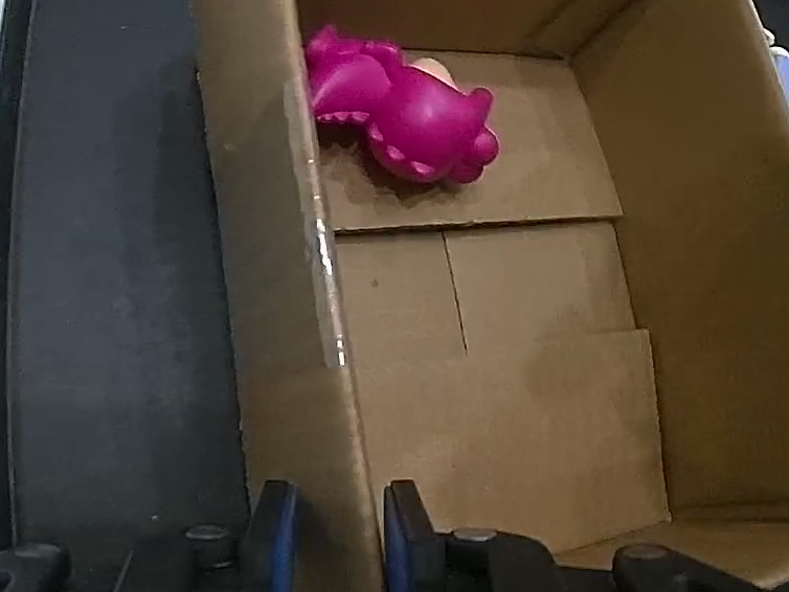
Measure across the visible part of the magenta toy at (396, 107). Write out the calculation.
True size ≈ 3.0 cm
Opposite edges: (373, 155), (417, 67)
Size in the image = √((417 - 373)² + (155 - 67)²) = 98 px
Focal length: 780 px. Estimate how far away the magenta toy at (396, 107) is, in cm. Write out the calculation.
Depth = focal length · true size / size in the image = 780 · 3.0 / 98 = 23.9 cm
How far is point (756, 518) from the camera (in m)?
0.222
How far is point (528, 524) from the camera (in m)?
0.240
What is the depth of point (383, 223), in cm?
24.5
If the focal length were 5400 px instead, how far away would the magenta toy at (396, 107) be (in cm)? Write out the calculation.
Depth = focal length · true size / size in the image = 5400 · 3.0 / 98 = 165.3 cm
